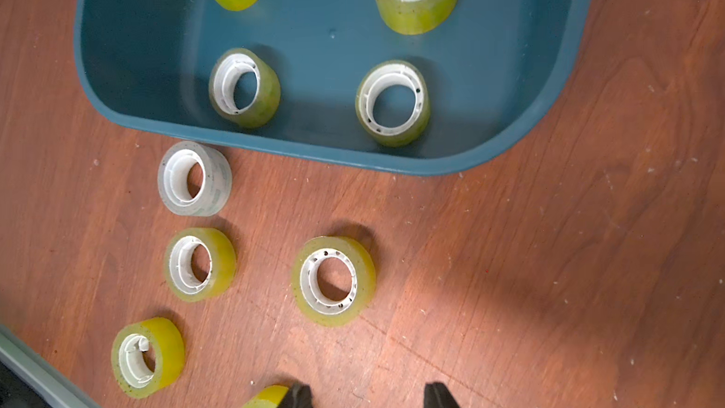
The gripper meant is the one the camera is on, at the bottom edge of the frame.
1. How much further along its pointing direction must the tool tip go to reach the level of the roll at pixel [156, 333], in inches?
About 3.9 inches along the axis.
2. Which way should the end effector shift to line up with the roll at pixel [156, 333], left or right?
Left, that's it.
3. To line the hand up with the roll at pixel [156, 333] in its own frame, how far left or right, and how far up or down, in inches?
Shift 6.0 inches left and 2.8 inches down.
